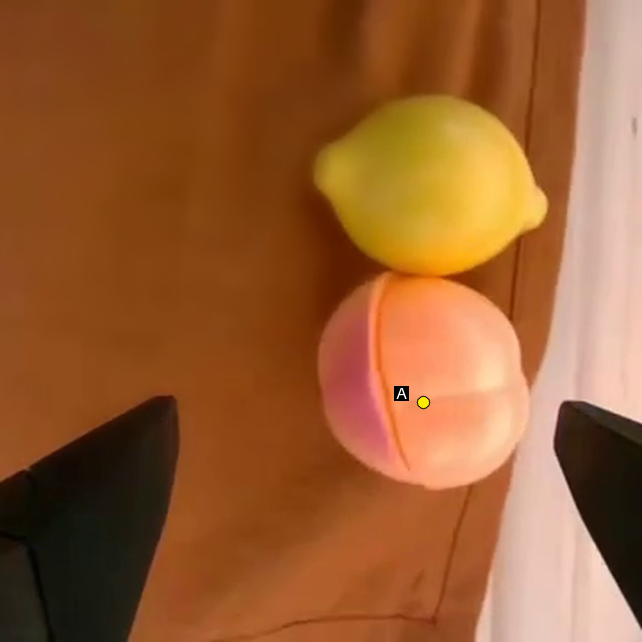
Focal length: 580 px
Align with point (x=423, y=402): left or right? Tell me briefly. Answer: Looks like right.
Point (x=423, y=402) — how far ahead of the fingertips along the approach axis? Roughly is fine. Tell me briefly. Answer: Around 1 inch forward.
